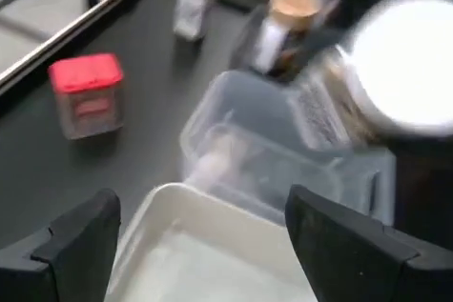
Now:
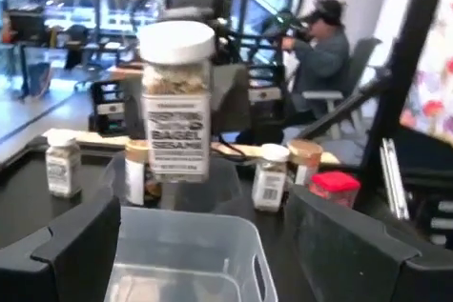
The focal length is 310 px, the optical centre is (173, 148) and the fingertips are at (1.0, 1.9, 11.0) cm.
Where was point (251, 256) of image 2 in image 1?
[372, 169]
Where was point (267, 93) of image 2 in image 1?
out of view
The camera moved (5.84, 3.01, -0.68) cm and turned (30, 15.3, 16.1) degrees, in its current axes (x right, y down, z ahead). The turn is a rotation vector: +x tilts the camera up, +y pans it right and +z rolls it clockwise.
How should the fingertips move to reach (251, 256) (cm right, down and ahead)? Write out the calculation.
In image 1: (372, 169)
Lens distortion: small
Corrected for the turn = (372, 169) rotated by (-30, -15.3, -16.1) degrees = (308, 288)
Parallax in x = 308 - 251 = 57 px
Pixels from centre = 308 - 173 = 135 px
Depth = (focal length · move right - pixels from centre · move ahead) / parallax = (310 · 5.84 - 135 · (-0.68)) / 57 = (1810.4 - (-91.8)) / 57 = 1902.2 / 57 = 33.4 cm
Right of the camera = (x - centre x) · depth / focal length = (251 - 173) · 33.4 / 310 = 8.4 cm
Down from the camera = (y - centre y) · depth / focal length = (256 - 148) · 33.4 / 310 = 11.6 cm
From the fingertips = (right, down, depth) - fingertips = (8.4, 11.6, 33.4) - (1.0, 1.9, 11.0) = (7.4, 9.7, 22.4) cm
Is that point where the fingertips would close? no
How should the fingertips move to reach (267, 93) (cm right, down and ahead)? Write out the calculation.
In image 1: out of view, so can't triangulate
Depth ≈ 28.8 cm
Right of the camera = (x - centre x) · depth / focal length = (267 - 173) · 28.8 / 310 = 8.7 cm
Down from the camera = (y - centre y) · depth / focal length = (93 - 148) · 28.8 / 310 = -5.1 cm
From the fingertips = (right, down, depth) - fingertips = (8.7, -5.1, 28.8) - (1.0, 1.9, 11.0) = (7.7, -7.0, 17.8) cm
Is that point where the fingertips would close? no
